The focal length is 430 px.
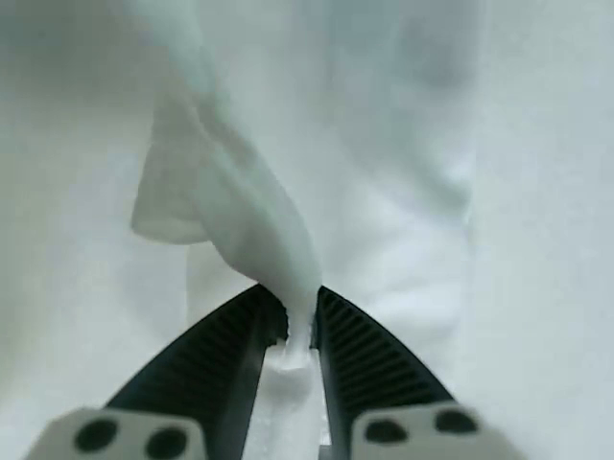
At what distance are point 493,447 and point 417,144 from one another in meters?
0.115

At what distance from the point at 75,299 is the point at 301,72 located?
0.128m

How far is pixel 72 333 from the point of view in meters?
0.184

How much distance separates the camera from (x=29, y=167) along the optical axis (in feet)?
0.513

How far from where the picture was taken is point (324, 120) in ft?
0.517

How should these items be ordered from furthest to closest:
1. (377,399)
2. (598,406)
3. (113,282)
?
(598,406) → (113,282) → (377,399)

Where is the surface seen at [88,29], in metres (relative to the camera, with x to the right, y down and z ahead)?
(-0.074, -0.066, 0.141)

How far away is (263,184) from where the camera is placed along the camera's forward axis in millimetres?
158

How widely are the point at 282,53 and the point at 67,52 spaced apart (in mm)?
71

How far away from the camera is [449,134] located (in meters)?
0.164

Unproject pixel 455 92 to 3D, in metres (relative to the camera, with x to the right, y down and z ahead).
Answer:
(0.051, -0.050, 0.158)

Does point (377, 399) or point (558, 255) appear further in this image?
point (558, 255)

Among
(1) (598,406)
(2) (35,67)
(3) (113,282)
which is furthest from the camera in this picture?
(1) (598,406)

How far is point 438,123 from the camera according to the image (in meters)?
0.162

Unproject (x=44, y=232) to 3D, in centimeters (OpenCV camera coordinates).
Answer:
(-10.4, 0.1, 16.6)

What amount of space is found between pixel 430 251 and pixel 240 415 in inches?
4.44

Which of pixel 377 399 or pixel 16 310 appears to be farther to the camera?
pixel 16 310

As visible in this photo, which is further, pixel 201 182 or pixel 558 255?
pixel 558 255

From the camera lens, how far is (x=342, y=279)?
7.20 inches

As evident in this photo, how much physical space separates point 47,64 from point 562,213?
201 mm

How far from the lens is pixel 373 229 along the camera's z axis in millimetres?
176

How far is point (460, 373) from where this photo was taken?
208 millimetres
